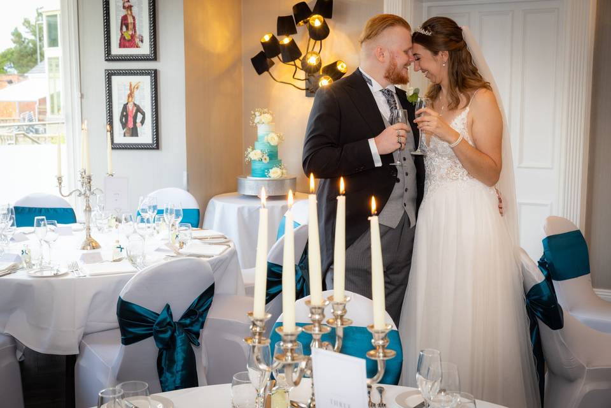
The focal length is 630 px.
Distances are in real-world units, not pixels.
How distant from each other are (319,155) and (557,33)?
3.28m

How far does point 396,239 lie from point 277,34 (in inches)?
140

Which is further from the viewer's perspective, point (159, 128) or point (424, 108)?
point (159, 128)

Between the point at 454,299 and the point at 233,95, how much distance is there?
146 inches

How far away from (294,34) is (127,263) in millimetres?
3301

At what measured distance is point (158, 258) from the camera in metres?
3.07

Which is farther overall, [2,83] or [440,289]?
[2,83]

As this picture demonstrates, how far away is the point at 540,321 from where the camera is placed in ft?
8.17

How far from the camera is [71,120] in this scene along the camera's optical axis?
17.1 feet

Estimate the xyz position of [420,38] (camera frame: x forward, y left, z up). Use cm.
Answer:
(281, -51, 73)

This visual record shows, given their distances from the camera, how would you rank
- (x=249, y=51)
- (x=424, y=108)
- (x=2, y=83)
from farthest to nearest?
(x=249, y=51) > (x=2, y=83) > (x=424, y=108)

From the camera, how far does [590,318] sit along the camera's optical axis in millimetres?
3131

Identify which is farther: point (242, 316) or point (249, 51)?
point (249, 51)

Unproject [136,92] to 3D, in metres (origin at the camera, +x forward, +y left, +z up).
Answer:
(5.12, 1.37, 0.90)

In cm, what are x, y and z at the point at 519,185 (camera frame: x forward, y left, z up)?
(523, -177, 16)

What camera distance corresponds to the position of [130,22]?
5.04 m

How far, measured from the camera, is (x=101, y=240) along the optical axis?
3510 mm

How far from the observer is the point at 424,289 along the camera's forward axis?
2.76m

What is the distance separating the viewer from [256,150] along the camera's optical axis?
5359mm

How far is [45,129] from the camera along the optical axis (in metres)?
5.16

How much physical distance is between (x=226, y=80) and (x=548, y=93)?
278cm

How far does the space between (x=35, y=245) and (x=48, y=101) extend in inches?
105

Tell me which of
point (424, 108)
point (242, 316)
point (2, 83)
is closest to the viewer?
point (424, 108)
